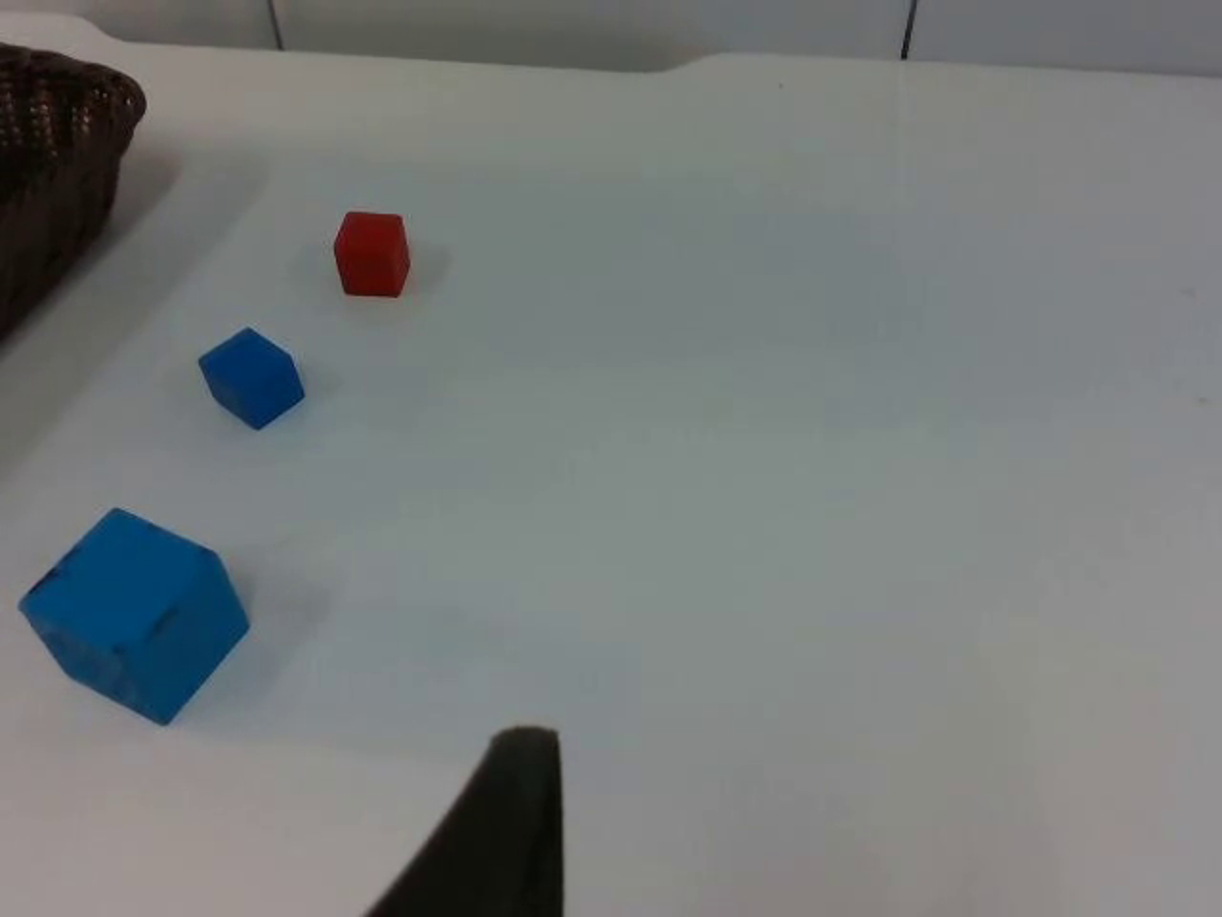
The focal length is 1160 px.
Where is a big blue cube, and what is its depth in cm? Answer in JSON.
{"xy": [136, 612], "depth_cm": 40.8}
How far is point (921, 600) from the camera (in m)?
0.47
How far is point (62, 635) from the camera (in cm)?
41.1
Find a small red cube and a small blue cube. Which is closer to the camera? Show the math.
Small red cube: pixel (373, 253), depth ≈ 57.0 cm
Small blue cube: pixel (252, 375), depth ≈ 51.7 cm
Compare the depths: 51.7 < 57.0
Closer to the camera: small blue cube
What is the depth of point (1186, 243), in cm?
61.1
